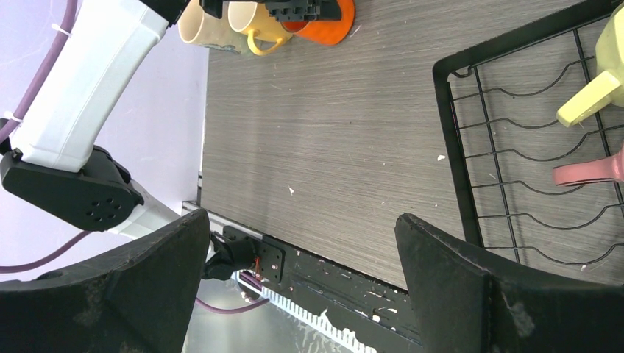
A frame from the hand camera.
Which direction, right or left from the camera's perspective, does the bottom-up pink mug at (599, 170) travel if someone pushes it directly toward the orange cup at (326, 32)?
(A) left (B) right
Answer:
A
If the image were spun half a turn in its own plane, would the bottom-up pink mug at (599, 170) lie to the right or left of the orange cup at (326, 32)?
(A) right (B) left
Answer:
B
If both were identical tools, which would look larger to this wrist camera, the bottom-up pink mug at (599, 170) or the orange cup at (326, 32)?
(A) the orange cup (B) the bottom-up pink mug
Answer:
B
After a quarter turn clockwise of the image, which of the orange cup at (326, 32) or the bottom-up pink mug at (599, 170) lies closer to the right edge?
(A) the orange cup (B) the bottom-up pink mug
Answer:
A
